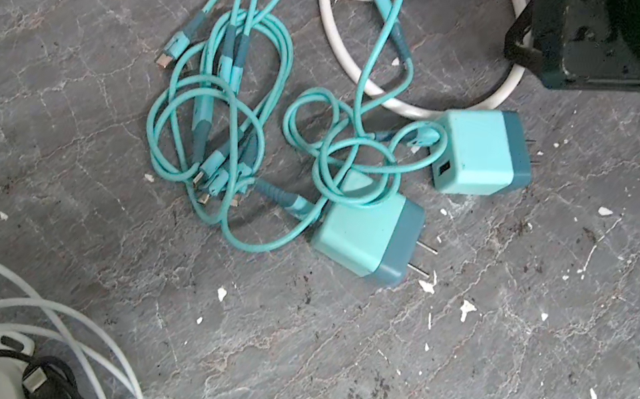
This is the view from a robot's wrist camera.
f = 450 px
**What's the distance between the spot at (607, 79) and the spot at (292, 137)? Answer in cm. Return JSON.**
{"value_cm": 14.8}

**For the log: distance between the spot at (496, 128) and the spot at (3, 217)? Answer in cm. Return JSON.**
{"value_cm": 26.0}

**Q: distance between the spot at (364, 222) and the spot at (501, 76)? Answer in cm. Return JSON.**
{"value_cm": 14.8}

**Work out which of the spot at (501, 76) and the spot at (607, 79) is closer to the camera. Return JSON.**
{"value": "spot at (607, 79)"}

**The spot at (401, 36) or the spot at (364, 222): which one is nearer the camera? Return JSON.**
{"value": "spot at (364, 222)"}

**Give the range difference of the spot at (496, 128) relative to the spot at (3, 217). Answer in cm. Return JSON.**
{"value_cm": 4.9}

